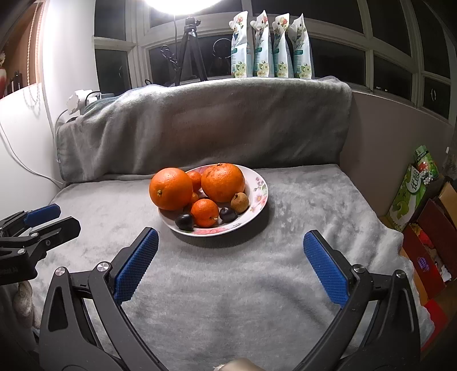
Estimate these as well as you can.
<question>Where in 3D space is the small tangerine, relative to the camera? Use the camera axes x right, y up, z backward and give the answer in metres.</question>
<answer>(-0.034, -0.045, -0.238)</answer>
